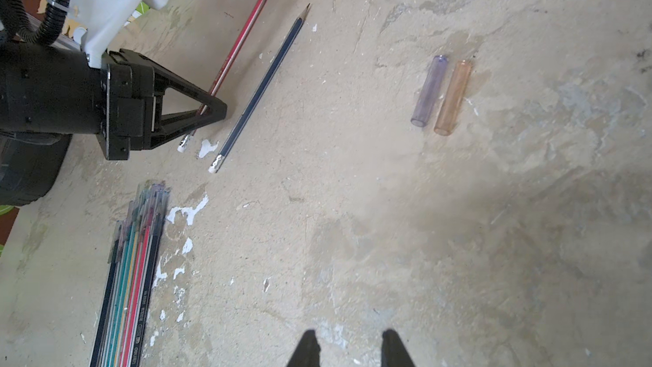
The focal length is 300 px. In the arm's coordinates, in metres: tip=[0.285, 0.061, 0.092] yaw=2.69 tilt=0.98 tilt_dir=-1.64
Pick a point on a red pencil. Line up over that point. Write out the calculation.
Red pencil: pixel (242, 39)
Where the gripper would land: (423, 337)
Offset right in the image ≈ -0.177 m
Offset up in the image ≈ 0.279 m
Image right, in the arm's axes = (cos(yaw), sin(yaw)) = (cos(2.69), sin(2.69)) = (-0.900, 0.436)
Image up, in the arm's axes = (-sin(yaw), cos(yaw)) = (-0.436, -0.900)
Move = offset right × image right + offset up × image up = -0.177 × (-0.900, 0.436) + 0.279 × (-0.436, -0.900) = (0.038, -0.328) m
New position = tip + move = (0.285, 0.061) + (0.038, -0.328) = (0.323, -0.267) m
Length of the move = √(0.038² + (-0.328)²) = 0.330 m
Lined up to begin with (within 0.02 m)? 0.330 ≥ 0.02, so no
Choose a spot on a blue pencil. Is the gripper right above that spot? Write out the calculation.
Blue pencil: pixel (264, 80)
Where the gripper would land: (423, 337)
Offset right in the image ≈ -0.137 m
Offset up in the image ≈ 0.211 m
Image right, in the arm's axes = (cos(yaw), sin(yaw)) = (cos(2.69), sin(2.69)) = (-0.900, 0.436)
Image up, in the arm's axes = (-sin(yaw), cos(yaw)) = (-0.436, -0.900)
Move = offset right × image right + offset up × image up = -0.137 × (-0.900, 0.436) + 0.211 × (-0.436, -0.900) = (0.031, -0.250) m
New position = tip + move = (0.285, 0.061) + (0.031, -0.250) = (0.316, -0.189) m
Length of the move = √(0.031² + (-0.250)²) = 0.252 m
Lined up (within 0.02 m)? 0.252 ≥ 0.02, so no
